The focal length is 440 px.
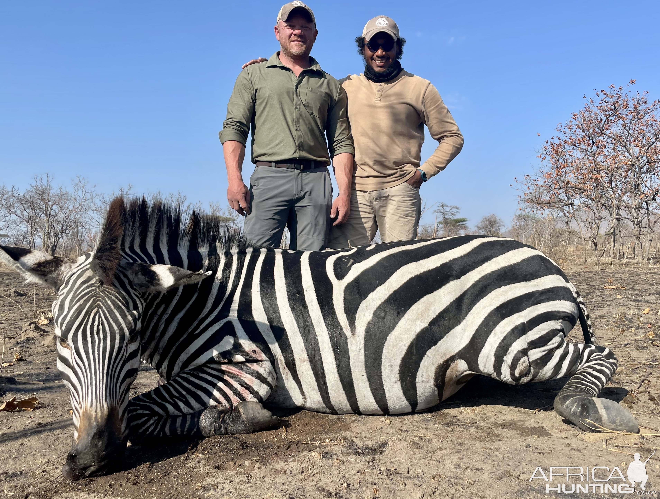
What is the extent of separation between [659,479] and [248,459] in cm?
200

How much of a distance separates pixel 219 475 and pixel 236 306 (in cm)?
102

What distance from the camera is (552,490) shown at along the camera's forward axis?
2027 millimetres

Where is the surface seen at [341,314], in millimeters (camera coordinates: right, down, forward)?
(74, 429, 2887)

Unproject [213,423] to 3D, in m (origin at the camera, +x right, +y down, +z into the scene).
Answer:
(-0.70, 1.04, 2.63)

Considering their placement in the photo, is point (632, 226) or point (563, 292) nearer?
point (563, 292)

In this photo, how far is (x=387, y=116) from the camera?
457cm

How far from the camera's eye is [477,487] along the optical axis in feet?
6.74

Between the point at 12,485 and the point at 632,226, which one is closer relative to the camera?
the point at 12,485

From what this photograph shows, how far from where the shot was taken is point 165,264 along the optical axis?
8.80 ft

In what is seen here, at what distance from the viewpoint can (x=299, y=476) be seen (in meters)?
2.19

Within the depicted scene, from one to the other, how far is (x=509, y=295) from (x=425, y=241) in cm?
67

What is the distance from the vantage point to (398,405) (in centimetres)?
289

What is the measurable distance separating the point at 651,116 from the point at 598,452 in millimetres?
18889

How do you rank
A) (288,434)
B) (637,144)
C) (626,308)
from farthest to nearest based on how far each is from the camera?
(637,144), (626,308), (288,434)

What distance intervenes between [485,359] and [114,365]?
7.06 ft

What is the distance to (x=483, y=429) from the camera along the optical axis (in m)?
2.75

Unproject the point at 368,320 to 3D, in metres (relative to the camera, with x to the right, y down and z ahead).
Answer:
(0.25, 0.46, 2.86)

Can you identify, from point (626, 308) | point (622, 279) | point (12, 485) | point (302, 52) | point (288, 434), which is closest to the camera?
point (12, 485)

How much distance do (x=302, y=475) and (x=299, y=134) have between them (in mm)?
2882

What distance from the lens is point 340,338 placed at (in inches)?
112

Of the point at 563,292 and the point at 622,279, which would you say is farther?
the point at 622,279

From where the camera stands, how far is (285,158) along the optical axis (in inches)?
159
